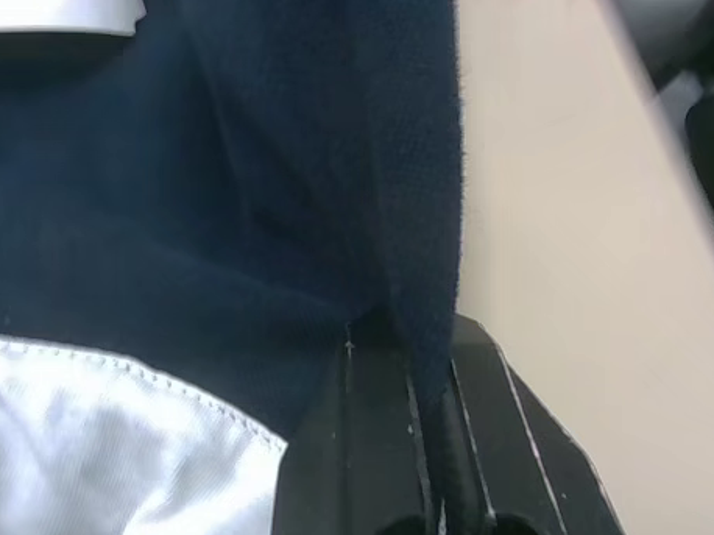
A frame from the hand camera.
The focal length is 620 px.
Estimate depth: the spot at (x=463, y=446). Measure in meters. 0.063 meters
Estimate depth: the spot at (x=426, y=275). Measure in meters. 0.070 meters
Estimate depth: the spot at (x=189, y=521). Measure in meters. 0.087 meters
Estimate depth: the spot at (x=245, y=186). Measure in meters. 0.105 meters
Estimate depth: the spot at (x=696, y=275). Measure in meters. 0.140 meters
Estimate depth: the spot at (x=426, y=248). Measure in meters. 0.069 meters
